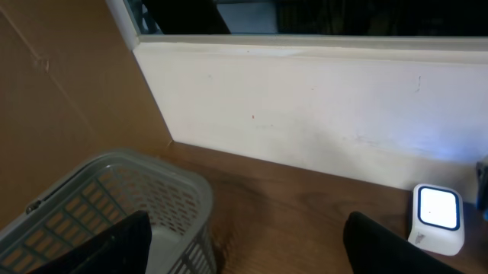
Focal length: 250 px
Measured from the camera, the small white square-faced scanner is 49.5 cm away.
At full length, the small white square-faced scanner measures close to 13.9 cm.
